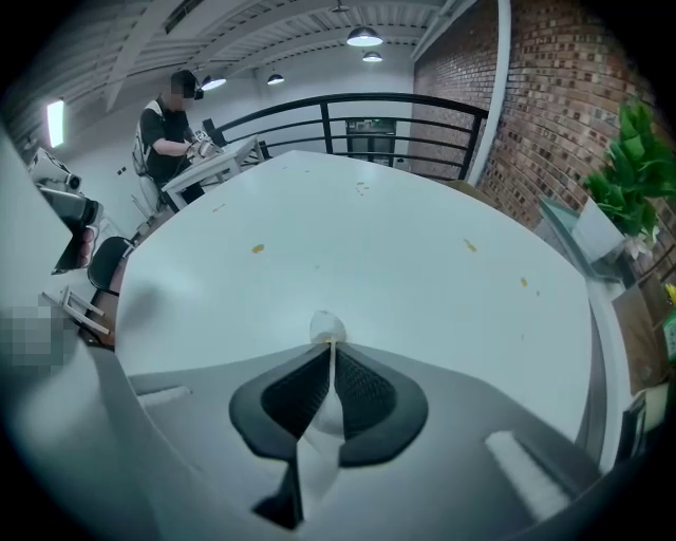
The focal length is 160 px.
Q: Quick one: depth of the spot at [379, 277]?
A: approx. 5.5 inches
Q: depth of the white tissue at pixel [325, 328]
A: approx. 4.6 inches
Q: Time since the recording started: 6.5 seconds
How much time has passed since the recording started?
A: 6.5 seconds have passed since the recording started.
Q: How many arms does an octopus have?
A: Eight arms
Q: What's the spatial distance between the spot at [359, 327] and the white tissue at pixel [325, 328]?
A: approx. 1.0 inches
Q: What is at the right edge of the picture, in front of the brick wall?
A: It is a green leafy plant in a white pot.
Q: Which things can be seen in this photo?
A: There is a white table with small yellowish bits on it, a gripper, a person, a black railing, hanging lamps, a brick wall and a potted plant.
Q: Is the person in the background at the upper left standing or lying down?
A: Standing
Q: Does the spot at [289, 318] fall at a range of less than 3 inches from the camera? Yes or no?
A: no
